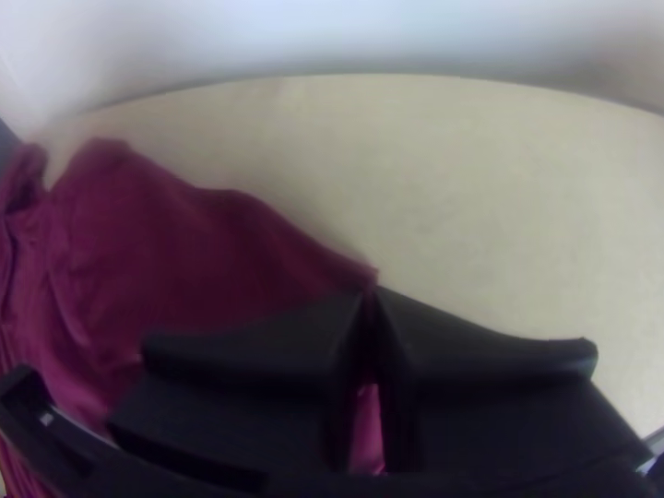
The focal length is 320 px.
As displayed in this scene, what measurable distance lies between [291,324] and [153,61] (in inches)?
17.46

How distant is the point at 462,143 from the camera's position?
0.461 ft

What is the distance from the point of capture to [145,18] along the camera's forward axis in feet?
0.853

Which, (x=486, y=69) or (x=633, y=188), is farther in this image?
(x=486, y=69)

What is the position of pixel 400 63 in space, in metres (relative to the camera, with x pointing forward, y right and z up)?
(0.277, 0.066, 0.188)

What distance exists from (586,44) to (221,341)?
355mm

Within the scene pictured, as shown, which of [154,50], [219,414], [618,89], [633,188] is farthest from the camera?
[154,50]

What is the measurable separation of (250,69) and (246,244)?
11.19 inches

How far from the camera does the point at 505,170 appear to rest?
0.425 feet

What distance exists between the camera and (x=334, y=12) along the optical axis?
239 millimetres

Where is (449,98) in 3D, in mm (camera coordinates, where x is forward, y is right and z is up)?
(154, 65, 84)

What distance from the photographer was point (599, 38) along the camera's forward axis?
0.165 metres

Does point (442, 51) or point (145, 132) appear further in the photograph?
point (442, 51)

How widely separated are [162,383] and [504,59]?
34.3 centimetres

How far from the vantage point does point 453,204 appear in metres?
0.130

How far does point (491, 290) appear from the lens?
0.113m

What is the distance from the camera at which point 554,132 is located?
13.0 cm

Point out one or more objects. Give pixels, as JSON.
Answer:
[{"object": "outer sleeve", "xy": [317, 272]}]
